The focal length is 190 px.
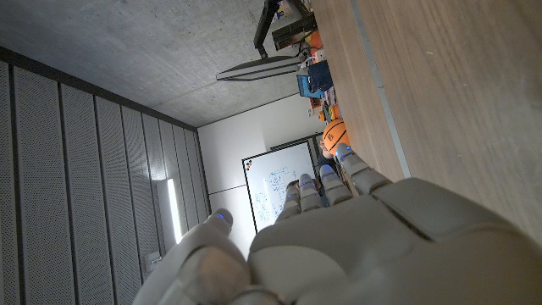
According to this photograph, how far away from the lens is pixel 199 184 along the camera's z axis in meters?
2.459

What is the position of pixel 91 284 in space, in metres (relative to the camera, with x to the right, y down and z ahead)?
(-1.121, 0.696, 1.163)

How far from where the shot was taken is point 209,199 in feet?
8.385

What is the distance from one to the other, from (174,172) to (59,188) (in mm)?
964

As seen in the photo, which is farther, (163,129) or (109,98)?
(163,129)

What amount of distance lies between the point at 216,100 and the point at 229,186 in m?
1.023

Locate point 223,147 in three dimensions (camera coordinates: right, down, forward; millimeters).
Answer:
(-674, -179, 2595)

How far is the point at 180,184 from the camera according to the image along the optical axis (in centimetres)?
212.0

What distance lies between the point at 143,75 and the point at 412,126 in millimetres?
1827

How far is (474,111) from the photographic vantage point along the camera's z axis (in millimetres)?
130

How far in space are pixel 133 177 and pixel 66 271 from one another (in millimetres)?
694

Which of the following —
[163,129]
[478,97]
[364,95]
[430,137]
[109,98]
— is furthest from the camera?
[163,129]

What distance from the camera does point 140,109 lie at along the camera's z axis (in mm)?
1835

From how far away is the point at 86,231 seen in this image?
1203 mm

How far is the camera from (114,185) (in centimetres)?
143.7

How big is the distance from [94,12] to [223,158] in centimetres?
176.0

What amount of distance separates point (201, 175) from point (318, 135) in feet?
5.253

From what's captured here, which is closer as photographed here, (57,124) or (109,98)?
(57,124)

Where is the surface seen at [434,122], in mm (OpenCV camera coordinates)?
(147, -33, 170)

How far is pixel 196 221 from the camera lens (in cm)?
223.4

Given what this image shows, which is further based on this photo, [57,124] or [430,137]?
[57,124]

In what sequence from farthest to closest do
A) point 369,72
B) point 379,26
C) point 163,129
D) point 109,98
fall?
point 163,129 → point 109,98 → point 369,72 → point 379,26

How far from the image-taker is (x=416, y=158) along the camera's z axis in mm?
214
